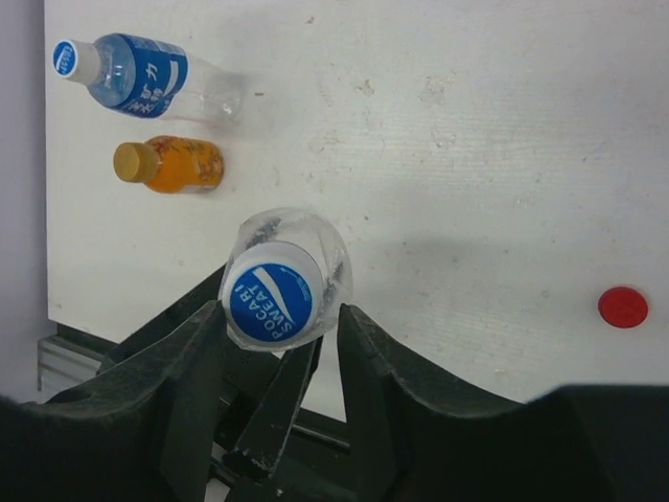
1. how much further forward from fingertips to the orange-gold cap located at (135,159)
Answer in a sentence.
The forward distance from the fingertips along the tool axis to the orange-gold cap located at (135,159) is 27.2 centimeters.
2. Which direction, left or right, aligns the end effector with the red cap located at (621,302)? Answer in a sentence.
Relative to my fingers, the red cap located at (621,302) is on my right.
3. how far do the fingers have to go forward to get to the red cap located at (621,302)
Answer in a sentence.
Moving straight along its axis, the tool tip reaches the level of the red cap located at (621,302) after 11.3 centimeters.
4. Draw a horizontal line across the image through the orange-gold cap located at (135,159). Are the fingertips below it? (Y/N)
Y.
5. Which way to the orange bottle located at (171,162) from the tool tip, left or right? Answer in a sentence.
To line up with the orange bottle located at (171,162), the gripper must shift left.
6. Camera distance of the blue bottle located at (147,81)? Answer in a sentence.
Along the camera's viewing axis, the blue bottle located at (147,81) is 38.8 centimeters out.
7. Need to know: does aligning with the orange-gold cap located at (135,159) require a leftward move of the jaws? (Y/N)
Y
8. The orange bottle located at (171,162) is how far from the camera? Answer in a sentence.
From the viewpoint of this photo, the orange bottle located at (171,162) is 47.1 centimeters away.
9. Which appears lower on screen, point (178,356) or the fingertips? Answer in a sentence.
In the 2D image, point (178,356) appears lower than the fingertips.
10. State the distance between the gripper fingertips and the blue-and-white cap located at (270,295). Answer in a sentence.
Measured at the fingertips, my distance to the blue-and-white cap located at (270,295) is 1.7 centimeters.
